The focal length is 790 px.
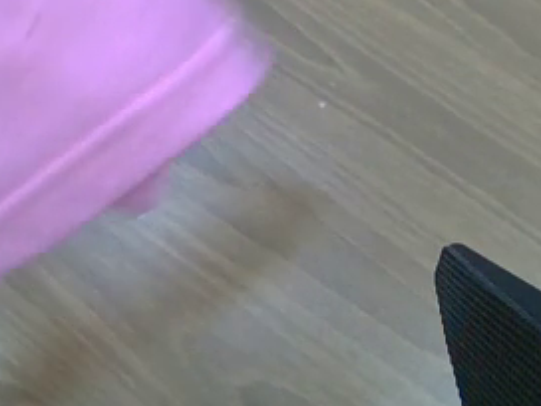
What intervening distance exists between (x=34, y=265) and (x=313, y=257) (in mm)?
125

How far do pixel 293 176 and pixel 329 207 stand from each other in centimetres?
2.2

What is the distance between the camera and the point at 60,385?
0.337 m

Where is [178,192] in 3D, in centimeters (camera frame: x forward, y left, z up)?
(35.6, 4.2, 0.5)

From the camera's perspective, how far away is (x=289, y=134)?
1.180 feet

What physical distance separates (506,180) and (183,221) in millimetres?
142

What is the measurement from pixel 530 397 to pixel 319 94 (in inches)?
10.59

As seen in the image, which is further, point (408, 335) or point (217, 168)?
point (217, 168)

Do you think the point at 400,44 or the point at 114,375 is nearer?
the point at 114,375

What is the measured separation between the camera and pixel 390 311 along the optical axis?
0.333m

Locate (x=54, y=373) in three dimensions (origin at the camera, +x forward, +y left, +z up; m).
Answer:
(0.338, 0.093, -0.073)

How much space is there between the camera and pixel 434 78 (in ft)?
1.185

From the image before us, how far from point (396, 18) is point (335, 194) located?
0.300 ft

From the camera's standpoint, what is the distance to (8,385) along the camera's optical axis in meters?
0.338

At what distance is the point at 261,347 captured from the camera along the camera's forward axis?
334 mm

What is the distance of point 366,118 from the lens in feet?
1.176

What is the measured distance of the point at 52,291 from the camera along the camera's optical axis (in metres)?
0.348

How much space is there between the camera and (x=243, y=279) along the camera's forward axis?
0.343 metres

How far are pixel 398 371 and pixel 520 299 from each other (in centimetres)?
22.0

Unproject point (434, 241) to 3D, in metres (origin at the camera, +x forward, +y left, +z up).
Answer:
(0.340, -0.070, -0.016)
